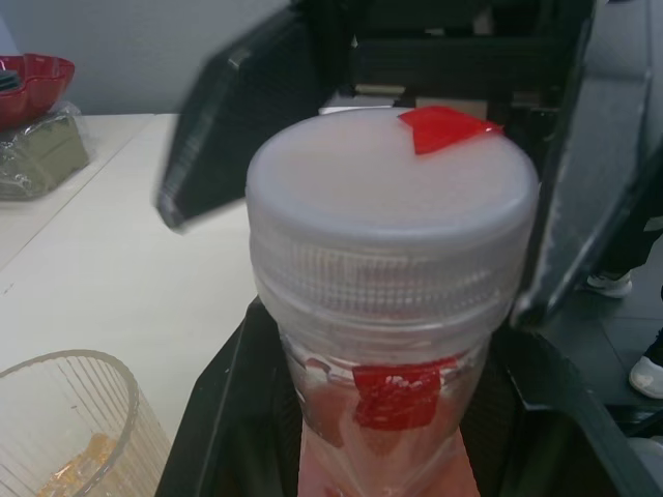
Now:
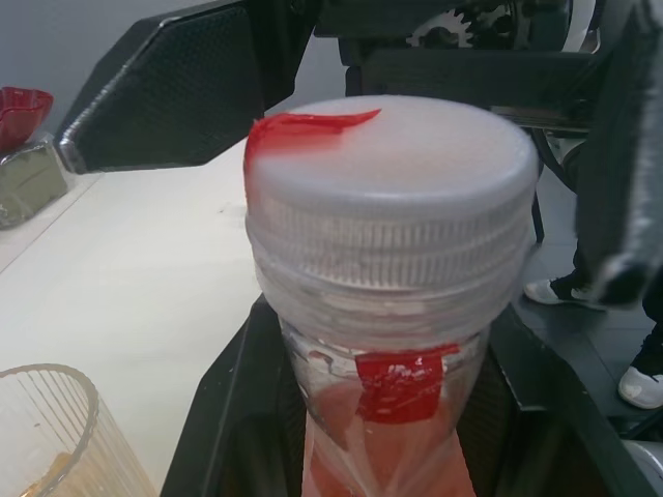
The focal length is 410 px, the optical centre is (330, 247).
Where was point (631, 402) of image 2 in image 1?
[641, 391]
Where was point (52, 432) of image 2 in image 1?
[88, 414]
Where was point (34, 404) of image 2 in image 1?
[72, 387]
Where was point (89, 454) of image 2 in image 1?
[131, 443]
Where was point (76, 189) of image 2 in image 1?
[98, 161]
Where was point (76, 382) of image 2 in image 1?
[113, 369]
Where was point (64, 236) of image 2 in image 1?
[87, 209]
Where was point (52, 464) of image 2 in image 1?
[88, 443]
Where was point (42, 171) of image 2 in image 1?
[65, 142]
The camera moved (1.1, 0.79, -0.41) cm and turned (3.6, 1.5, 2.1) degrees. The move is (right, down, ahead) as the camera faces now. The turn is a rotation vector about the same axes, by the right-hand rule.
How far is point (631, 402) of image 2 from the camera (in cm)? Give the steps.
Match in image 1: (641, 391)
Lens distortion: small
With the camera's turn undone = (641, 391) rotated by (-3.6, -1.5, -2.1) degrees = (637, 406)
Parallax in x = 637 - 631 = 6 px, too small to triangulate
Depth ≈ 103.3 cm
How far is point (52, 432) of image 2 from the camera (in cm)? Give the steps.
Match in image 1: (88, 414)
Lens distortion: small
With the camera's turn undone = (88, 414) rotated by (-3.6, -1.5, -2.1) degrees = (73, 457)
Parallax in y = 457 - 432 = 25 px
Pixels from centre = 457 - 247 = 210 px
Depth = (focal length · move down - pixels from centre · move ahead) / parallax = (410 · 0.79 - 210 · (-0.41)) / 25 = (323.9 - (-86.1)) / 25 = 410 / 25 = 16.4 cm
